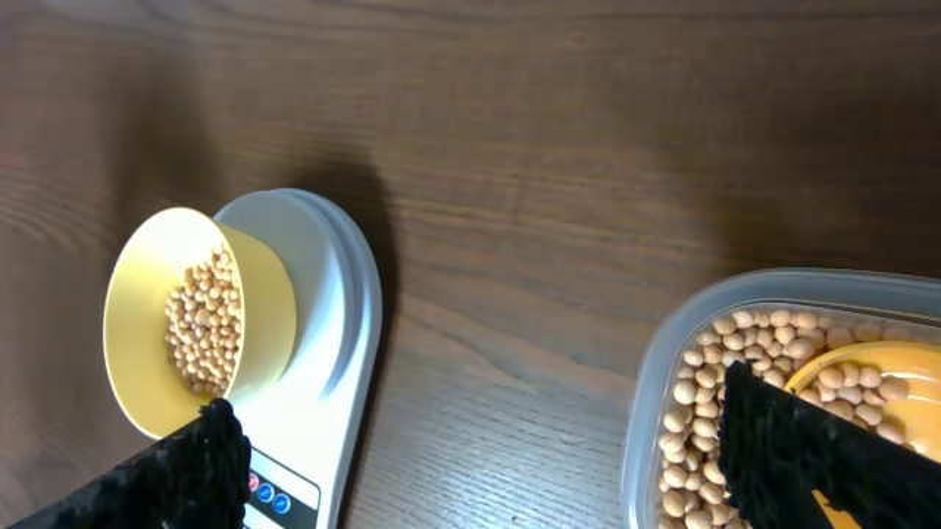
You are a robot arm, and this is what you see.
If I wanted my jaws lined up with the pale yellow bowl seen at (174, 240), how far would I slide sideways in cm?

Left 16.7 cm.

What lateral offset separates the scale seen at (302, 416) from the gripper's fingertips in cm?

Left 9.6 cm.

The yellow scoop seen at (906, 360) sideways from the fingers: how far in cm?

Right 12.5 cm.

In gripper-forward terms, how far away is the yellow scoop seen at (906, 360) from the tips in cm?

4.0 cm.

Along the approach direction, how far is the pale yellow bowl seen at (174, 240) past the fingertips in cm?

17.7 cm.

please estimate depth for the scale seen at (302, 416)
Report lengths in cm.

27.7 cm.

